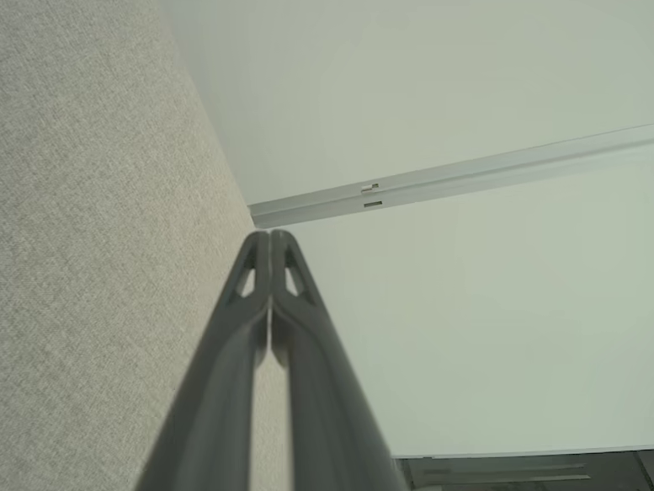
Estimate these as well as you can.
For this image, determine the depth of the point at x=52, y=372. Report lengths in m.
0.166 m
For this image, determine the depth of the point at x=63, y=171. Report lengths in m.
0.184 m
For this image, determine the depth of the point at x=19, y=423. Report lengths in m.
0.149 m
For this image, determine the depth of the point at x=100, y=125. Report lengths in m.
0.217 m
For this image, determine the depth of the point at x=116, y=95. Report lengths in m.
0.236 m
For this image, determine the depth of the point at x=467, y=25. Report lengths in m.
0.620 m
